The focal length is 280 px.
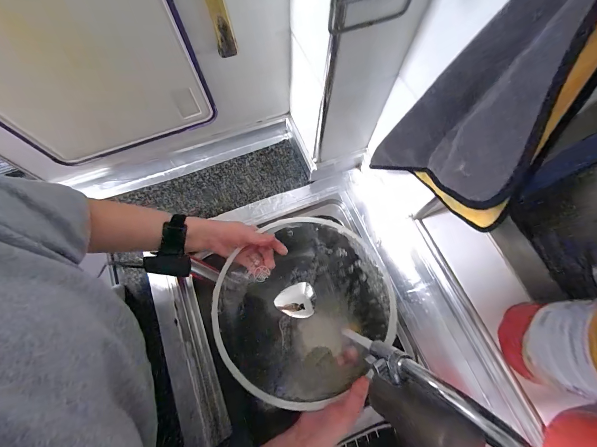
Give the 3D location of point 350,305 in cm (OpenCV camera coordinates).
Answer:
(8.4, 13.3, 44.8)

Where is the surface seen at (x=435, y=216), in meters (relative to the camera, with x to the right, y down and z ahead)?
(0.270, -0.013, 0.541)

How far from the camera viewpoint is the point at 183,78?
18.27 inches

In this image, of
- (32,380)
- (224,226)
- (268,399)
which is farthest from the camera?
(224,226)

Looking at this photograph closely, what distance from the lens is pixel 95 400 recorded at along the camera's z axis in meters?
0.248

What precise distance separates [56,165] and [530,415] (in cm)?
91.9

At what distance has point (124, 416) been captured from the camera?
273mm

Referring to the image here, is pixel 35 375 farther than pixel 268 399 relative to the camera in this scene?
No

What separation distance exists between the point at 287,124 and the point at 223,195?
22.6cm

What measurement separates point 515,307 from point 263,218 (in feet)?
1.632

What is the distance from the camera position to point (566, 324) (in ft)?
1.161

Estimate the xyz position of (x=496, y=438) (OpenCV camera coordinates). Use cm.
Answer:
(17.6, 19.2, 24.6)

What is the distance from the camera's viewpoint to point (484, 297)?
0.511 meters

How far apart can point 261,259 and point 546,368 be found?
44.4 centimetres

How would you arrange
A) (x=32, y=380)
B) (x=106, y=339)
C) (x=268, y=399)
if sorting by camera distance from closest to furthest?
(x=32, y=380)
(x=106, y=339)
(x=268, y=399)

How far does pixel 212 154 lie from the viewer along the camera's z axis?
647 mm

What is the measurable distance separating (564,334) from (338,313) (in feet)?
0.962

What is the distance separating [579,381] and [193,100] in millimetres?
701

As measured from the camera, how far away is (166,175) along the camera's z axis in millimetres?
634

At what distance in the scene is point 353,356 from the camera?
42.3 cm

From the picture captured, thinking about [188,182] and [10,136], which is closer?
[10,136]

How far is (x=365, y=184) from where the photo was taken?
63.9 cm
